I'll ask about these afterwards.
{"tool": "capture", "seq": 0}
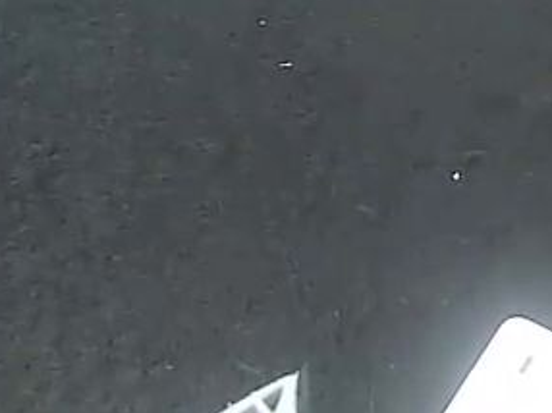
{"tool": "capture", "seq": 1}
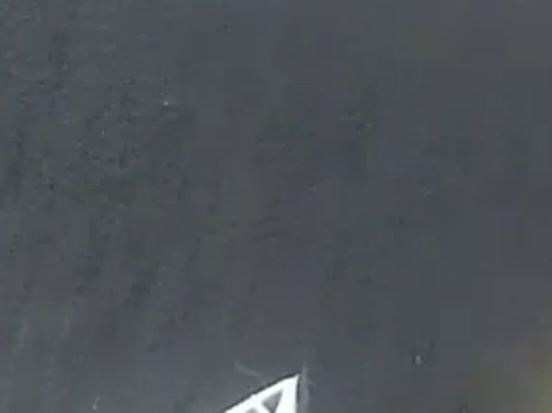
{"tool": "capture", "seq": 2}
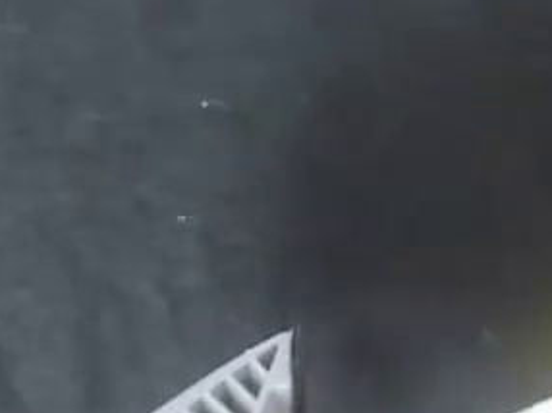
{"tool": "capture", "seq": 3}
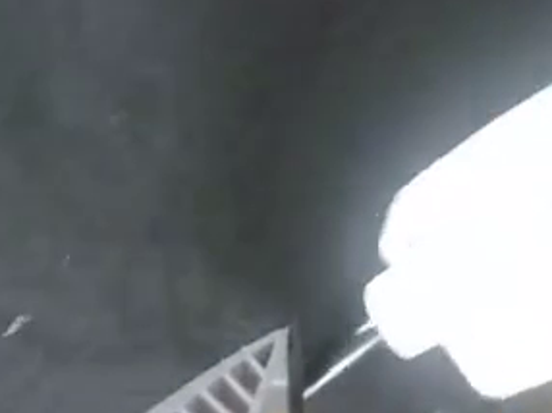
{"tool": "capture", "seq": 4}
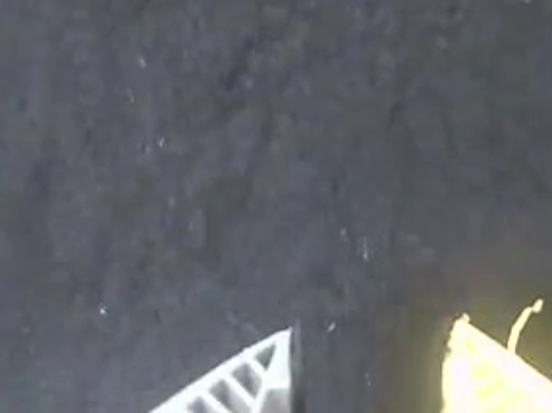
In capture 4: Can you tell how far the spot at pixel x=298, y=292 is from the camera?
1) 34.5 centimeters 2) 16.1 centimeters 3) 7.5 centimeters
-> 2)
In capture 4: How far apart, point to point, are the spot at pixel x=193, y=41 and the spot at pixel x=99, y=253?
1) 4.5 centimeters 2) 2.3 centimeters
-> 1)
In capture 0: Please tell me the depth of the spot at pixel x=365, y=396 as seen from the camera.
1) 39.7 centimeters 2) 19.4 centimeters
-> 2)
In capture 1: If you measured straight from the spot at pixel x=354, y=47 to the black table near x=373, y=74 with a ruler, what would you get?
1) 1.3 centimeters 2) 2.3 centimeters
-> 1)
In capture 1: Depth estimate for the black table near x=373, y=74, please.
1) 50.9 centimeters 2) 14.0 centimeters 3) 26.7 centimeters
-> 3)
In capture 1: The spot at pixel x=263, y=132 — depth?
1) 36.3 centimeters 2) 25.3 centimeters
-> 2)
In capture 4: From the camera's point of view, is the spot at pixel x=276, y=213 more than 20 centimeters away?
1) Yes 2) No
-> 2)
